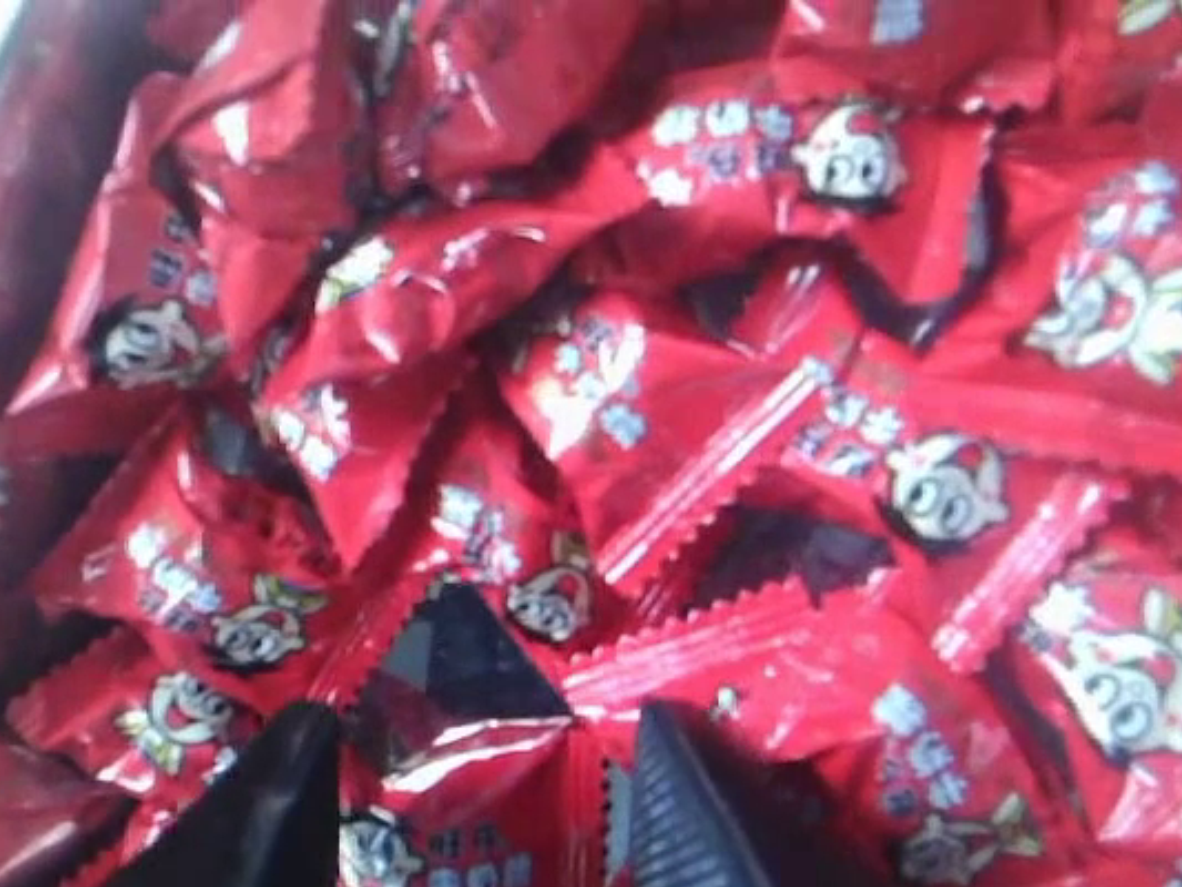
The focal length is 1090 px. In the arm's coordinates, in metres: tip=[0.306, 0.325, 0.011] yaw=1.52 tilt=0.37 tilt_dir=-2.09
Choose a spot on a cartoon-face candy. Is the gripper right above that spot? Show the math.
Cartoon-face candy: pixel (1109, 311)
Spot straight below the gripper: (525, 727)
Gap right in the picture ≈ 0.055 m
Gap up in the picture ≈ 0.053 m
Picture right, in the arm's axes = (cos(yaw), sin(yaw)) = (cos(1.52), sin(1.52)) = (0.051, 0.999)
Picture up, in the arm's axes = (-sin(yaw), cos(yaw)) = (-0.999, 0.051)
Move = gap right * picture right + gap up * picture up = 0.055 * (0.051, 0.999) + 0.053 * (-0.999, 0.051) = (-0.050, 0.058) m
Target = tip + move = (0.306, 0.325) + (-0.050, 0.058) = (0.256, 0.383) m
Length of the move = sqrt((-0.050)^2 + 0.058^2) = 0.077 m
Lined up (within 0.02 m)? 0.077 >= 0.02, so no
